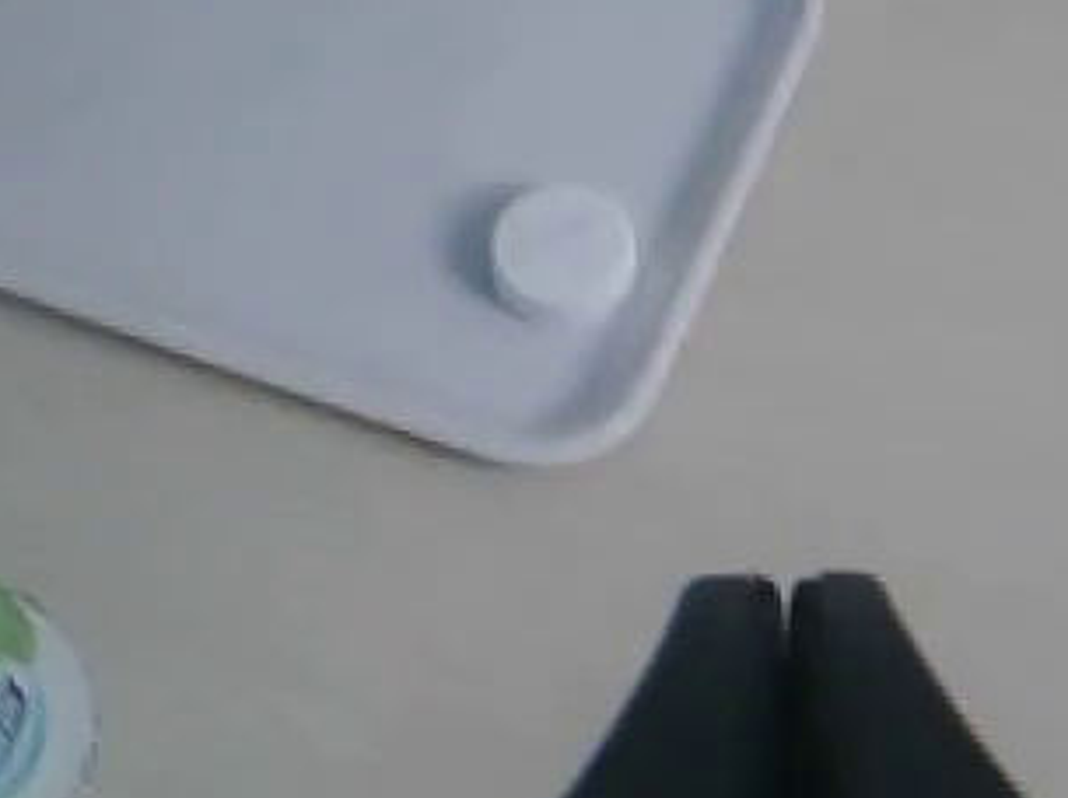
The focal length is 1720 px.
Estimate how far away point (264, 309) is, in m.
0.48
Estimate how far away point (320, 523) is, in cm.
44.5
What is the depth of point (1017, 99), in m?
0.53
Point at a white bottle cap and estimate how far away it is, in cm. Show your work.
Location: (569, 257)
Edges: (491, 255), (635, 255)
Span in the image = 635 - 491 = 144 px
Real span ≈ 4.0 cm
Distance from the camera = focal length · real span / span in the image = 1720 · 4.0 / 144 = 47.8 cm
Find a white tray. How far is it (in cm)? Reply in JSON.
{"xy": [218, 82], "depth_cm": 51.7}
